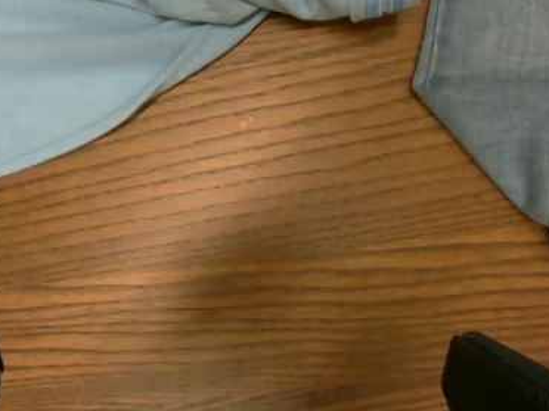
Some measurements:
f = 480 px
Operator: To grab the denim at x=536, y=81, do I steer left or right? Tell me briefly.
Robot: Right, judging by the image.
Operator: up or down in the cam view to aim at the denim at x=536, y=81
Tell me briefly.
Robot: It has to go up to point at the denim at x=536, y=81.
Operator: How far is the denim at x=536, y=81 beyond where the jaws currently end, along the gripper axis? Tell me briefly.
Robot: Roughly 0.186 metres ahead of the tips.
